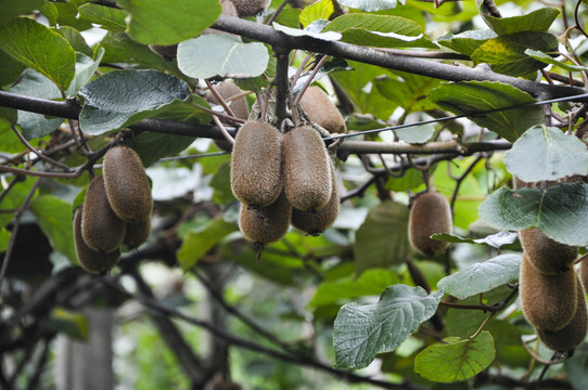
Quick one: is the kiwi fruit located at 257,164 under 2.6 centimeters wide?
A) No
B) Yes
A
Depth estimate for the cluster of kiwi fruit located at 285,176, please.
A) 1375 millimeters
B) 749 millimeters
B
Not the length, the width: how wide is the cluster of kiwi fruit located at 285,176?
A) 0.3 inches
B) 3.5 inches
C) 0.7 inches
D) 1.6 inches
B
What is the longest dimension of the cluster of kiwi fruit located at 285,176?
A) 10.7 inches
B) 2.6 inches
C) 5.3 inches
C
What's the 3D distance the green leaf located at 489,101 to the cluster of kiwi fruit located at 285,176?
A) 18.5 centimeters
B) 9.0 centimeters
A
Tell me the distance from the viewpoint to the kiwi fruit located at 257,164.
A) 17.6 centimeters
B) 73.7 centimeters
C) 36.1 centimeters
B
